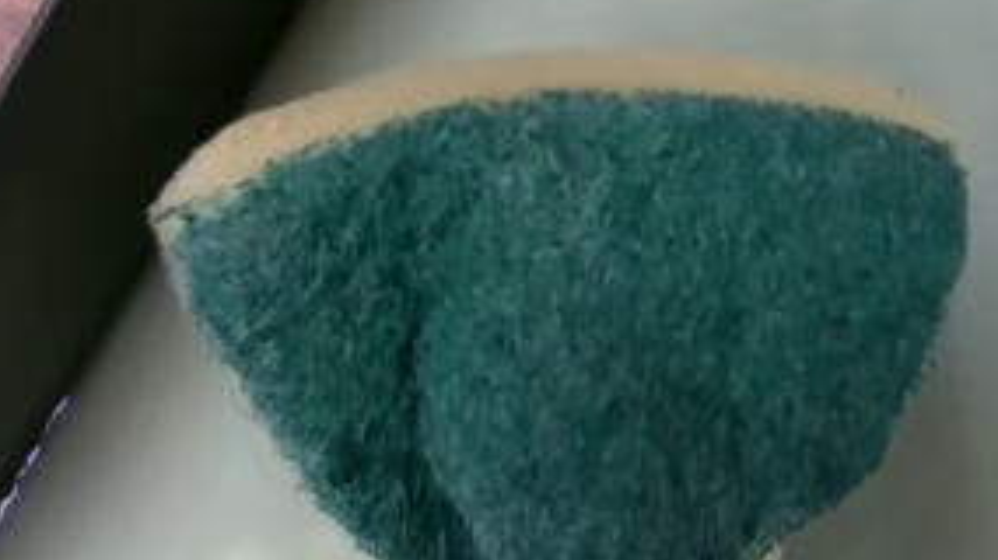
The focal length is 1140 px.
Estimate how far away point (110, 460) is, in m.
0.142
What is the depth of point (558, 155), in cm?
7.8
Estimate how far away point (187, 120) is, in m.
0.129
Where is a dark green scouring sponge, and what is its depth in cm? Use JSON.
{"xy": [565, 274], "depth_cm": 7.8}
